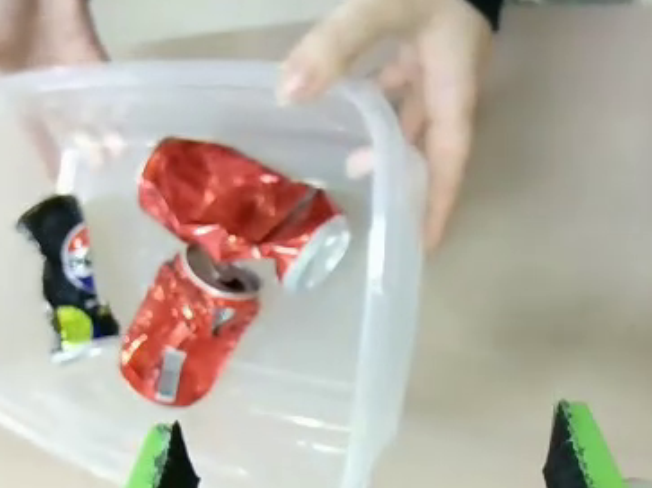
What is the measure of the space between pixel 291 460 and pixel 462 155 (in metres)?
0.20

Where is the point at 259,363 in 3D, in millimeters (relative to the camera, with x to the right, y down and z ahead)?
(-41, 74, 399)

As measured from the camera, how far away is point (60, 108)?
1.294ft

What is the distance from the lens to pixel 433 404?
1.526 ft

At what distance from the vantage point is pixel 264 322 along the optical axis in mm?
395

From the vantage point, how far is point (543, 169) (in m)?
0.43

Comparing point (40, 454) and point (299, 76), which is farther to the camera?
point (40, 454)

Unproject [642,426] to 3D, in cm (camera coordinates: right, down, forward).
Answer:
(21.5, 12.3, 39.8)

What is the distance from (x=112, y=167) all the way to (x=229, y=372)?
168 millimetres

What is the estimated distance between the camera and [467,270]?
45.7 cm

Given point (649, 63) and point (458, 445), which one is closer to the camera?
point (649, 63)

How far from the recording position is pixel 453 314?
46.1cm

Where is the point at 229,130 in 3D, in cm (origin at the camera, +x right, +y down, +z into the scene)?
(-5.7, -6.7, 37.4)

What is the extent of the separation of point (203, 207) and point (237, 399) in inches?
5.16

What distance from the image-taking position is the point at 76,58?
15.79 inches

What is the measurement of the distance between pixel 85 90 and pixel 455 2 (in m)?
0.21

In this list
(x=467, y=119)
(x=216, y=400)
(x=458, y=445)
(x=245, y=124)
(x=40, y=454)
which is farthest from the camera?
(x=40, y=454)

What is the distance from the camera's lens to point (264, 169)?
348 mm

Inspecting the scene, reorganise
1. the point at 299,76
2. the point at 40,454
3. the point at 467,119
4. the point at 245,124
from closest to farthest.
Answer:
1. the point at 299,76
2. the point at 467,119
3. the point at 245,124
4. the point at 40,454

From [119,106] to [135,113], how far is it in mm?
11

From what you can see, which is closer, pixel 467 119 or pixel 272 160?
pixel 467 119

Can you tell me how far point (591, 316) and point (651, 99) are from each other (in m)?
0.15

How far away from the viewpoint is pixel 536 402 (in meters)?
0.43
